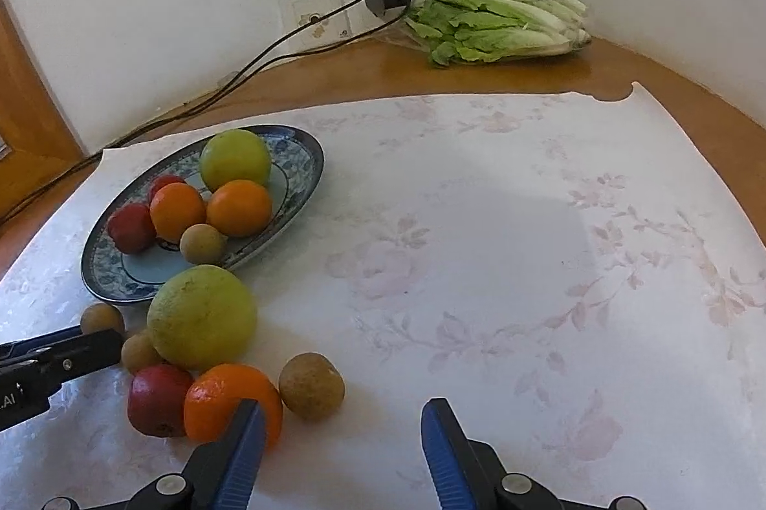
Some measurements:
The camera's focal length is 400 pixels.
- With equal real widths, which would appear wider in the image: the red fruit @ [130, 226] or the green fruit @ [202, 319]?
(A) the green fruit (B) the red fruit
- (A)
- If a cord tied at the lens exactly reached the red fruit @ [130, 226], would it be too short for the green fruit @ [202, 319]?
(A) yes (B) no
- (B)
